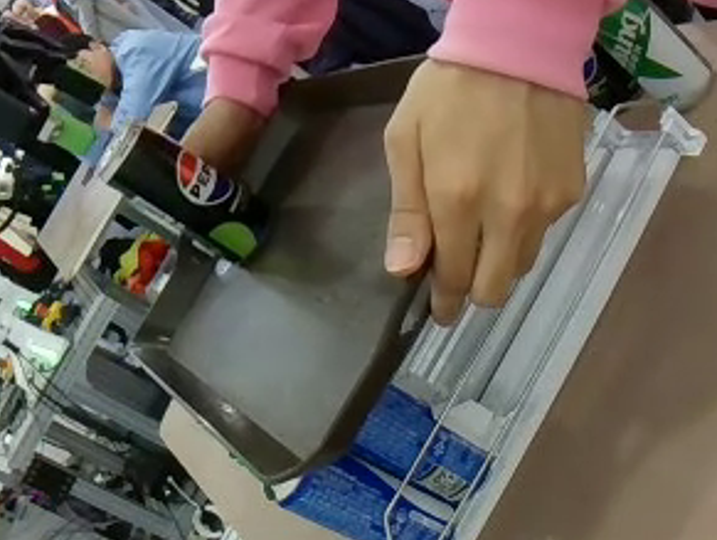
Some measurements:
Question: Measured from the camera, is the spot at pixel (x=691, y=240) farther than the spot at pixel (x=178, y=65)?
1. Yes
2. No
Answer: 2.

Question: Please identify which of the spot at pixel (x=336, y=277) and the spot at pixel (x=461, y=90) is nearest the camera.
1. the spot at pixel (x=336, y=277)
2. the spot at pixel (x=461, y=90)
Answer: 2.

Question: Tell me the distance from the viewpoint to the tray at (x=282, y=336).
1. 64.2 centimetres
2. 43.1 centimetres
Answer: 1.

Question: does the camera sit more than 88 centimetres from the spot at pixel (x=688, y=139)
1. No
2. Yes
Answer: 1.

